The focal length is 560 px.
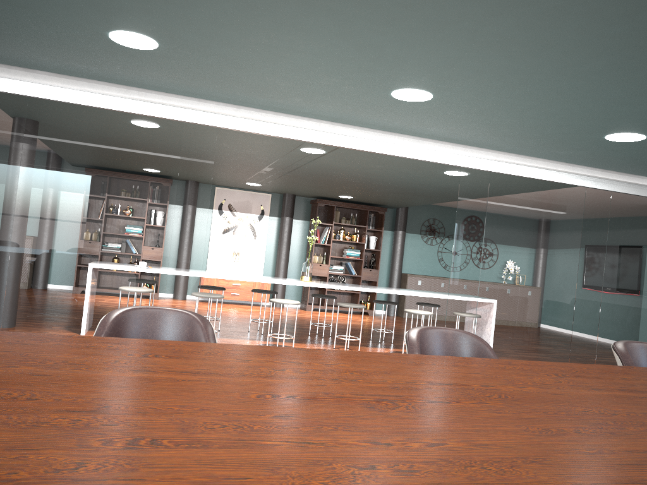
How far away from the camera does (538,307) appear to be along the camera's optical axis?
4.91 meters

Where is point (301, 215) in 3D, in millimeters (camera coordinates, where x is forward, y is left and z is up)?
(10324, 402, 495)

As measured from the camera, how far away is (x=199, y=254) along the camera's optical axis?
410 cm

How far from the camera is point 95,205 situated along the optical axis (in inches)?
153

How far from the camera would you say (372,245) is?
1034 cm

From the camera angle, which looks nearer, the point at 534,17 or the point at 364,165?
the point at 534,17

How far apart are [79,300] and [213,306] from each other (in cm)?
518

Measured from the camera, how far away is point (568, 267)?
4.99m

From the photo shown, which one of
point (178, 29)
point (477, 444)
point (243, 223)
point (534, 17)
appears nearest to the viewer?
point (477, 444)

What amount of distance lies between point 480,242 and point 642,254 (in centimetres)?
172

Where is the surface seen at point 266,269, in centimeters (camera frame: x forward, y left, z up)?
(1016, 102, -50)

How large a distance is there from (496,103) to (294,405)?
8.82ft

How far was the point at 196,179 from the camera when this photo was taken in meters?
4.09

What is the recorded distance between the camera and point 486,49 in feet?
8.34

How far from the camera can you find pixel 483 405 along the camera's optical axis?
4.47 feet

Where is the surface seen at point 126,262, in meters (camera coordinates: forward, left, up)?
(3.95, 1.39, -0.14)

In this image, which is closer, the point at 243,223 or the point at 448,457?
the point at 448,457

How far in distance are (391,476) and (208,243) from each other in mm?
9256

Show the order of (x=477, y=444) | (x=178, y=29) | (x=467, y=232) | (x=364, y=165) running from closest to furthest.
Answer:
1. (x=477, y=444)
2. (x=178, y=29)
3. (x=467, y=232)
4. (x=364, y=165)

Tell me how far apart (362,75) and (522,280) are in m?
2.64

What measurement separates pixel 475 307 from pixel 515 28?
2883 millimetres

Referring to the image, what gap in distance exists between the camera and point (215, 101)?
13.2ft

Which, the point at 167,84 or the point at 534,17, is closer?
the point at 534,17
